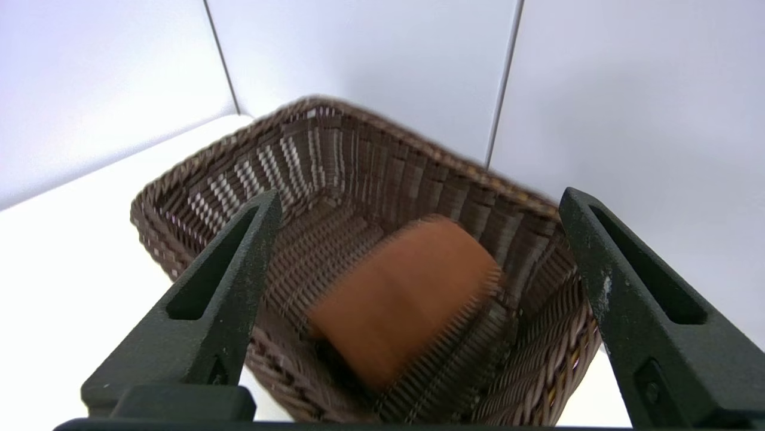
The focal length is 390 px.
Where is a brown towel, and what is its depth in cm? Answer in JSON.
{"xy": [383, 313], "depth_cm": 24.0}
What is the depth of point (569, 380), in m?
0.179
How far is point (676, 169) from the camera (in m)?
0.199
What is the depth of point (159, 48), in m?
0.446
